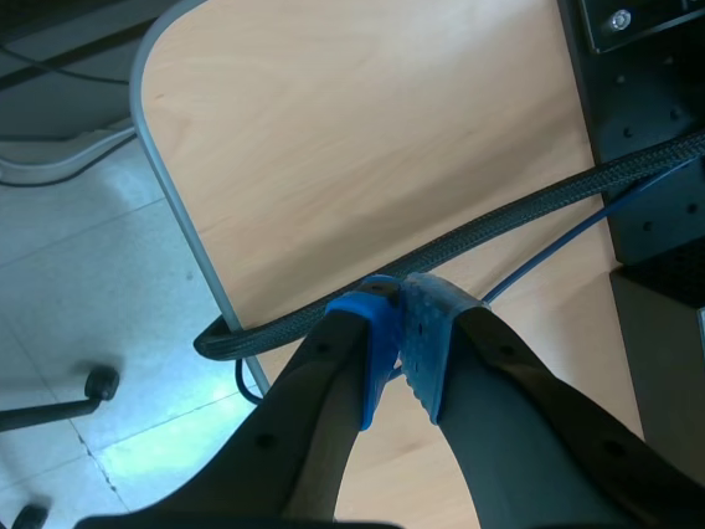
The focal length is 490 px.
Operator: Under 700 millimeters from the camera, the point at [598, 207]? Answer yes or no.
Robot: yes
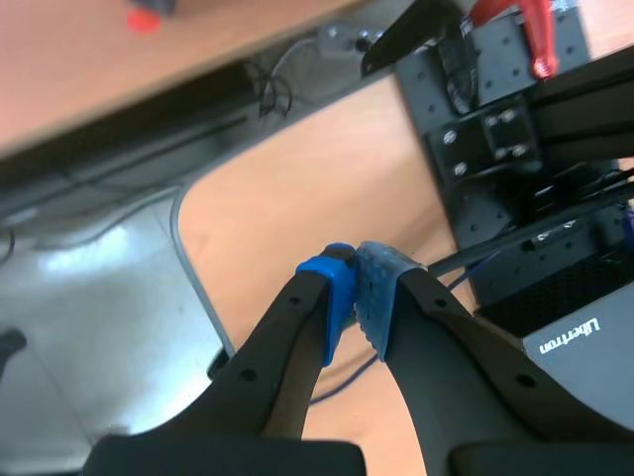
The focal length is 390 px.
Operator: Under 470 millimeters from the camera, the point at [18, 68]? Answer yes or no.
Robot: yes
